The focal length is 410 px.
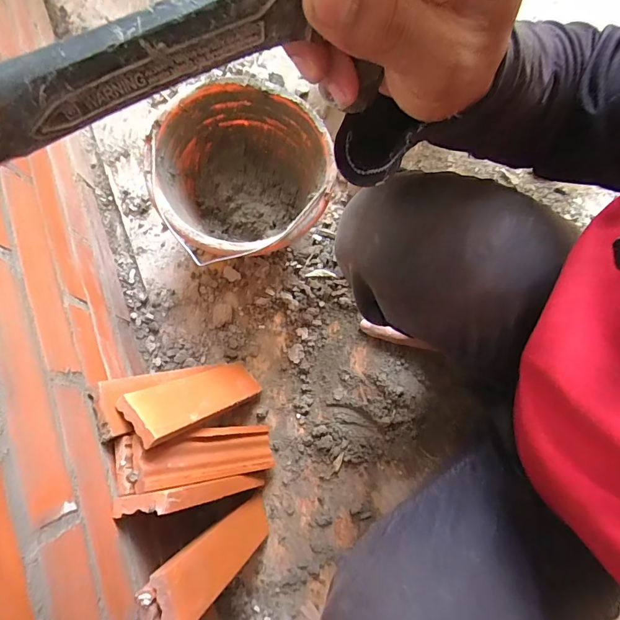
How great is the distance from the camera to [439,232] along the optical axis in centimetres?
29.4

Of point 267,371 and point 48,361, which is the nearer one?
point 48,361

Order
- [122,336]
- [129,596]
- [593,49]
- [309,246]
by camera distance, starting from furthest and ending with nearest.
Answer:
[309,246] → [122,336] → [129,596] → [593,49]

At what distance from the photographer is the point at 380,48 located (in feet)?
0.447

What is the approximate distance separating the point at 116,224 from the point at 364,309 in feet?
1.750

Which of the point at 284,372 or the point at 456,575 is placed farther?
the point at 284,372

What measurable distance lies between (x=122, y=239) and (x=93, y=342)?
0.844ft

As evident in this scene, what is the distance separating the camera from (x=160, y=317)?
66.3 centimetres

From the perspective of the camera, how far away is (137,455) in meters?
0.438

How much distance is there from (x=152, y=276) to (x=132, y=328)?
0.091 metres

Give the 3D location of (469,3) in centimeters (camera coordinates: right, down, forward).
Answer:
(5.6, -10.8, 14.3)

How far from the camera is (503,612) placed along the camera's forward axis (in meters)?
0.300

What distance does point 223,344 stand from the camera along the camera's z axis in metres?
0.655

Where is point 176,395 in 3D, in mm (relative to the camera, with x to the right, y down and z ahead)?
(-162, 104, 492)

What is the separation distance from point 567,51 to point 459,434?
51.4 centimetres

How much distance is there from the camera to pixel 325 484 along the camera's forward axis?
620mm

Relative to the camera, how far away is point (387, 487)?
2.043 feet

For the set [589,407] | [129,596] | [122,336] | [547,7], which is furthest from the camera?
[547,7]

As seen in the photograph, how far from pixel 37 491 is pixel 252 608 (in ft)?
1.383

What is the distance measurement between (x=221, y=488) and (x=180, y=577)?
10.5 centimetres

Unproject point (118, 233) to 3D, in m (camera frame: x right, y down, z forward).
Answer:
(-0.328, -0.131, 0.698)

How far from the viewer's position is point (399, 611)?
29.6cm

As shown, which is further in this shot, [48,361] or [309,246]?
[309,246]
